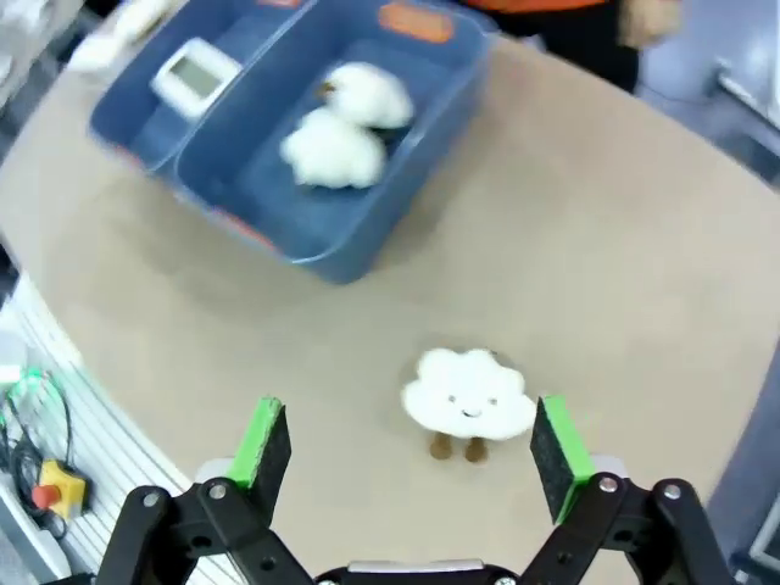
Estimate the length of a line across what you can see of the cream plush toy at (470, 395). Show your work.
Actual size ≈ 8.5 cm
Edge pixels: (421, 425), (515, 370)
Apparent size = √((515 − 421)² + (425 − 370)²) = 109 px
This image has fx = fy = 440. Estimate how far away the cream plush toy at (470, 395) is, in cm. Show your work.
Distance = focal length × actual size ÷ apparent size = 440 × 8.5 ÷ 109 = 34.3 cm
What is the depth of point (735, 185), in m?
0.36
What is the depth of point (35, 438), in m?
0.61
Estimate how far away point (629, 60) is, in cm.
56.7
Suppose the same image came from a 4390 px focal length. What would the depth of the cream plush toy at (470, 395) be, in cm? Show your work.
Distance = focal length × actual size ÷ apparent size = 4390 × 8.5 ÷ 109 = 342.3 cm
